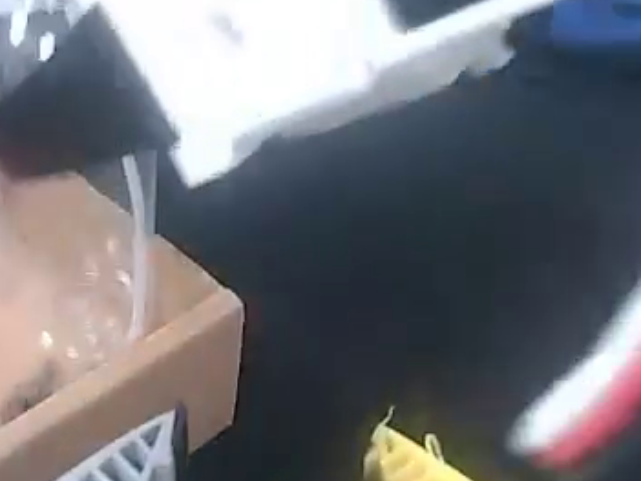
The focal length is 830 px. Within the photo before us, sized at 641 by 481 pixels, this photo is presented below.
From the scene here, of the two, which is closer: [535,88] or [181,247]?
[181,247]

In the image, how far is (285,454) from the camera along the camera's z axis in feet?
0.836

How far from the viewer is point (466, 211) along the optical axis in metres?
0.367

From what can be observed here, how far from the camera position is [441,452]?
10.38 inches

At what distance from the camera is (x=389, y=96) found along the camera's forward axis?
12.2 cm

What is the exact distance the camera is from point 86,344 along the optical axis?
10.80 inches

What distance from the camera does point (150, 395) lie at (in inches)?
8.15

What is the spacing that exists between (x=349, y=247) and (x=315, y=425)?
0.305 ft

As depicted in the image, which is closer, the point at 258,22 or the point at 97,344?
the point at 258,22

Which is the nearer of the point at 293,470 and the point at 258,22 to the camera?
the point at 258,22

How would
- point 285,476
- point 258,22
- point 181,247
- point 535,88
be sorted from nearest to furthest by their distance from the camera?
point 258,22 → point 285,476 → point 181,247 → point 535,88

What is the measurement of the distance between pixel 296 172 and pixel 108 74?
23.4 cm

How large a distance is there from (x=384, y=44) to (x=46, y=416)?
121mm

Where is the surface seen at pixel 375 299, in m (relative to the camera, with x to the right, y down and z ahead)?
(0.021, 0.022, 0.316)

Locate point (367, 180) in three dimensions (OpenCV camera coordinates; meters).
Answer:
(0.021, -0.027, 0.376)

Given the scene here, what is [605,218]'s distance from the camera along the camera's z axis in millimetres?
374

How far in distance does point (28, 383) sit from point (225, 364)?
0.075m

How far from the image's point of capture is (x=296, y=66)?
11.7 centimetres

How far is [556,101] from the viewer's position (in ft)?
1.474

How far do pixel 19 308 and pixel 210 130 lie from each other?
182mm

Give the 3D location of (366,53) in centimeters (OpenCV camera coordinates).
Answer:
(0.6, -2.4, 11.1)

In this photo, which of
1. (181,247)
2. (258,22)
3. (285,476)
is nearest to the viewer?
(258,22)
